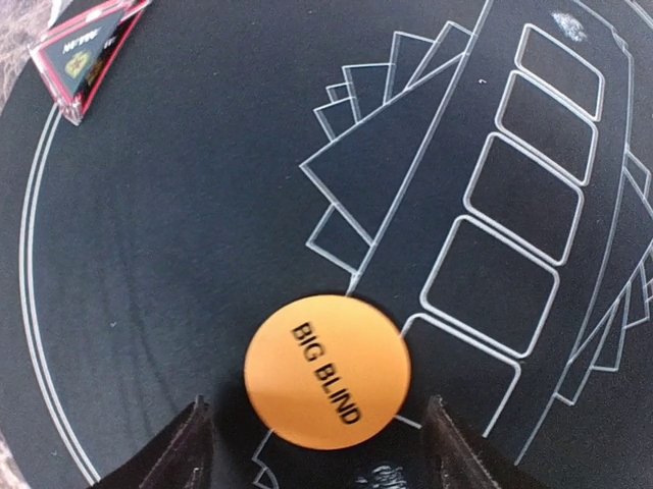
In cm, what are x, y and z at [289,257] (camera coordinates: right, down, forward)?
(-0.9, 0.4, 10.7)

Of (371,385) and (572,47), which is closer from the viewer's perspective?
(371,385)

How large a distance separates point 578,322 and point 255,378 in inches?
4.54

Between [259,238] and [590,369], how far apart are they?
0.433 ft

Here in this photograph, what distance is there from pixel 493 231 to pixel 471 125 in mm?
39

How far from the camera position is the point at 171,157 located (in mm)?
112

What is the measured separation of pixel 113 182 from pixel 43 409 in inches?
3.82

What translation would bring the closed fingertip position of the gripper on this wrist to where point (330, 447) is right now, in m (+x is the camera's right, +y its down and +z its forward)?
(0.004, 0.011, 0.002)

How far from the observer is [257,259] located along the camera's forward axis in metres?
0.11

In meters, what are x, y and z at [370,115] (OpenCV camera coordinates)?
(0.018, -0.044, 0.113)

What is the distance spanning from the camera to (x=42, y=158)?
0.11 m

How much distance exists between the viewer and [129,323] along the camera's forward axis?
10.5 centimetres

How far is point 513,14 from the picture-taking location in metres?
0.12

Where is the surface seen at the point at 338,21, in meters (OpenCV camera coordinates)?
(0.008, -0.088, 0.119)

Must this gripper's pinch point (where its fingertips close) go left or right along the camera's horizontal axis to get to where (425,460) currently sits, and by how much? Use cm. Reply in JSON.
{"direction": "right", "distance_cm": 3.3}

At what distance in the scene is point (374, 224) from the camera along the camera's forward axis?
0.11 metres

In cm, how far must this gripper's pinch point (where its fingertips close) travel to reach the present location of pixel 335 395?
0.9

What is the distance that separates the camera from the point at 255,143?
11.2 centimetres

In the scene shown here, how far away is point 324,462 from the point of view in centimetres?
9.8

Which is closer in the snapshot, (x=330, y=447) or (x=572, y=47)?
(x=330, y=447)

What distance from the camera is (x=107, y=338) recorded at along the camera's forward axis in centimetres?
10.4

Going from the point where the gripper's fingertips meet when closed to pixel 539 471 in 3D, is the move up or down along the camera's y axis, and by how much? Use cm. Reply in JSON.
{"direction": "down", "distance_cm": 3.4}

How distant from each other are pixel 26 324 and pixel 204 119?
11.0cm

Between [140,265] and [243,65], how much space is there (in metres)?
0.08
